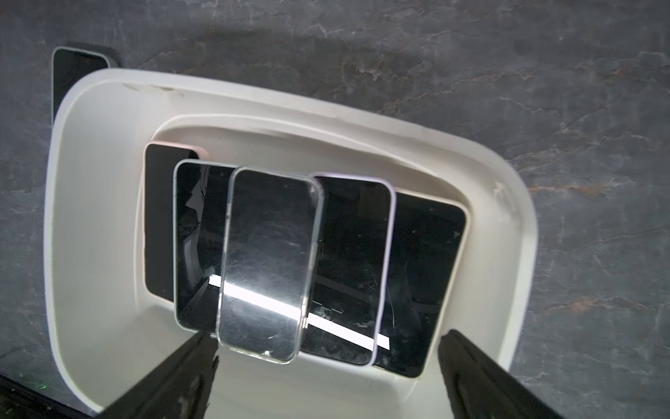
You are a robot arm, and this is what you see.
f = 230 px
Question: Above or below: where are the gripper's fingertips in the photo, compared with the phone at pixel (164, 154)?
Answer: The gripper's fingertips appear below the phone at pixel (164, 154) in the photo.

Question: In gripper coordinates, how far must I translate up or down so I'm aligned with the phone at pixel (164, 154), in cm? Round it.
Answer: The gripper's vertical error to the phone at pixel (164, 154), expressed in its own frame, is 3 centimetres up.

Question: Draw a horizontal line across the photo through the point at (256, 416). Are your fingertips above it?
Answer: Yes.

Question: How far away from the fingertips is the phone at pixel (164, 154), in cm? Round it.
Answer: The fingertips are 22 centimetres from the phone at pixel (164, 154).

